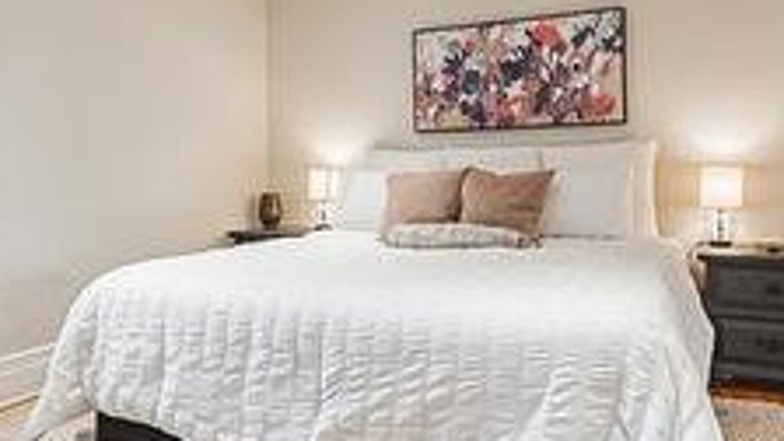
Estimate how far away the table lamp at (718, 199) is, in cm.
328.3
